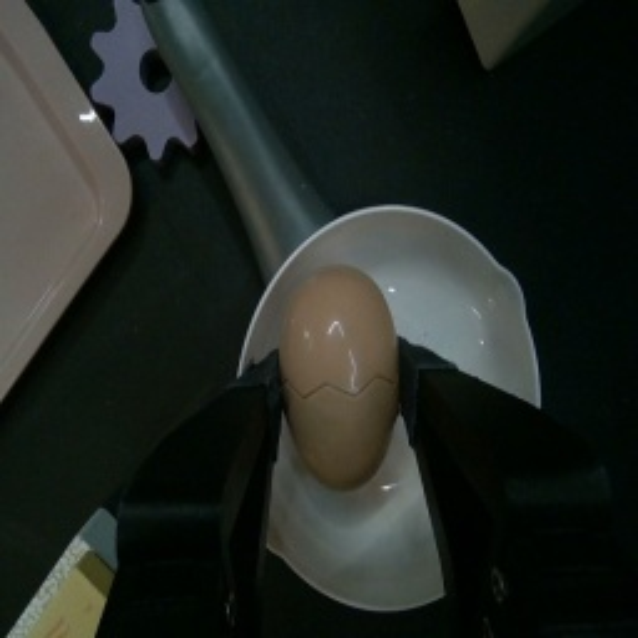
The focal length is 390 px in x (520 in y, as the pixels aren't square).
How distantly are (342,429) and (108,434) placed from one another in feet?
0.350

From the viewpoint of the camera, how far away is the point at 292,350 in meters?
0.121

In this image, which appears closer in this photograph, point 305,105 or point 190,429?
point 190,429

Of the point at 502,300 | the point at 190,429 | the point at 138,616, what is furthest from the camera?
the point at 502,300

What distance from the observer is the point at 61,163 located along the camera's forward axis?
0.157 metres

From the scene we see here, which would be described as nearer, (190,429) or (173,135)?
(190,429)

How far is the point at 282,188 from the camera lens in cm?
15.0

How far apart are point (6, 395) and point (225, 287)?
0.091 m

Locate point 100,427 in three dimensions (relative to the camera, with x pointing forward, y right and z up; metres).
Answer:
(0.162, -0.092, -0.034)

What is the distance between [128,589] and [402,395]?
0.090 m

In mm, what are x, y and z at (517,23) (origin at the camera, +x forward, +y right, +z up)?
(135, 68, 77)

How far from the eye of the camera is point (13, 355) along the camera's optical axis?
15.3 centimetres

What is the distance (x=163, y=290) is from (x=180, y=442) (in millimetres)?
89

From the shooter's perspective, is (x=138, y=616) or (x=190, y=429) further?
(x=190, y=429)

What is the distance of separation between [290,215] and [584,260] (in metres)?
0.128

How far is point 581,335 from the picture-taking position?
0.169 metres

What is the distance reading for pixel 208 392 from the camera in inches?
6.50

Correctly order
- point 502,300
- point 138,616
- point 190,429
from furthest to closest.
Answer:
point 502,300 → point 190,429 → point 138,616

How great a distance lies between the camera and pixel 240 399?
0.105 metres

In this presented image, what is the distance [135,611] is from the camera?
0.066 meters

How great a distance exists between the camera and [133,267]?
16.3 centimetres

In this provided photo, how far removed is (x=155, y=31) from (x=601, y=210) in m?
0.193

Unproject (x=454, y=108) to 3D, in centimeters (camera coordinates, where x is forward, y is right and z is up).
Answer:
(16.6, 5.7, 6.7)
